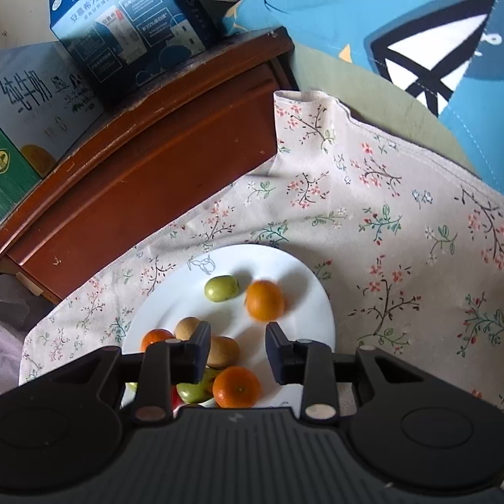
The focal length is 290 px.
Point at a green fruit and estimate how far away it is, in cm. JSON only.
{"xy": [220, 289], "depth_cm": 24.9}
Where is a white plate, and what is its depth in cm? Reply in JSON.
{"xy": [179, 298], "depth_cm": 28.6}
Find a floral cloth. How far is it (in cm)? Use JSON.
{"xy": [431, 268], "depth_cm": 18.4}
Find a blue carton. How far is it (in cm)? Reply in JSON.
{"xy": [123, 42], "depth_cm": 36.4}
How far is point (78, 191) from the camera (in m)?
0.30
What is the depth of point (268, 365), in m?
0.20
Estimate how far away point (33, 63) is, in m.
0.28
